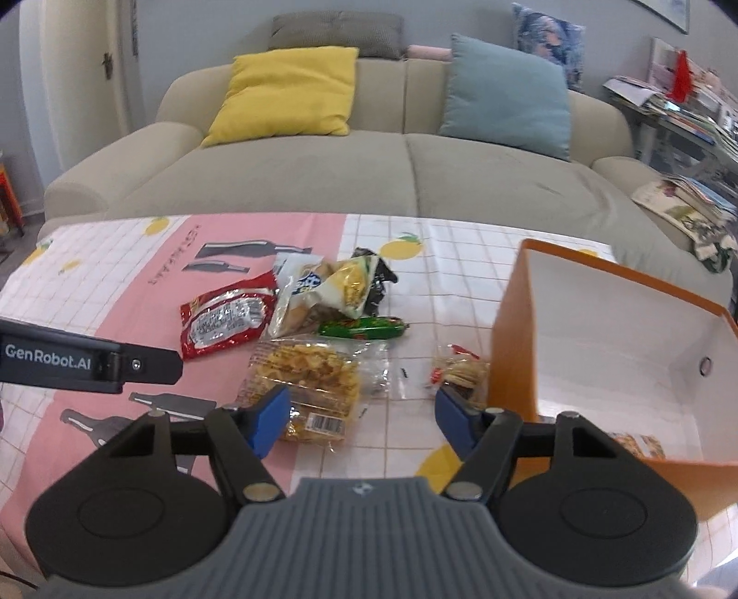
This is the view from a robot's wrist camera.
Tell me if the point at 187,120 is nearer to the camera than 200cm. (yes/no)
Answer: yes
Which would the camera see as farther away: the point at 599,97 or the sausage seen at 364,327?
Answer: the point at 599,97
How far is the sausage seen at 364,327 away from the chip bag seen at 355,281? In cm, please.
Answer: 4.5cm
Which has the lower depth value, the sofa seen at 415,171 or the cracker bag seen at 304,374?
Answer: the cracker bag
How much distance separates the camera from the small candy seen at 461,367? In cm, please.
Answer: 29.1cm
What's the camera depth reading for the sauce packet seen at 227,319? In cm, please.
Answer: 32.8cm
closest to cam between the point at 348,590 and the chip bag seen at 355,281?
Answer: the point at 348,590
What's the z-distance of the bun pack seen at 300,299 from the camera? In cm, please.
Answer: 32.1cm
